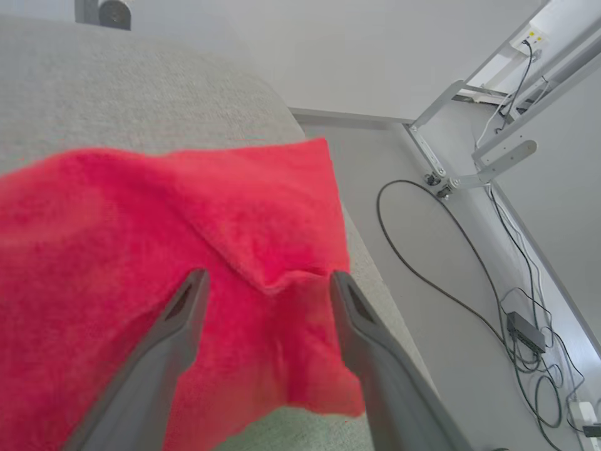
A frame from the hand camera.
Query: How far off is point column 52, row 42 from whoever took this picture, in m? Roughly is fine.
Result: 0.21
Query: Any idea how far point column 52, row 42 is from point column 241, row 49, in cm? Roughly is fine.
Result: 41
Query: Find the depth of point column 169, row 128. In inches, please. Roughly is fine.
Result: 8
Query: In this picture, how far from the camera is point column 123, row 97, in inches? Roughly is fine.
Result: 8
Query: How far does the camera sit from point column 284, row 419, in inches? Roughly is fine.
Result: 6
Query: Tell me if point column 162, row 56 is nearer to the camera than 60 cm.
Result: yes
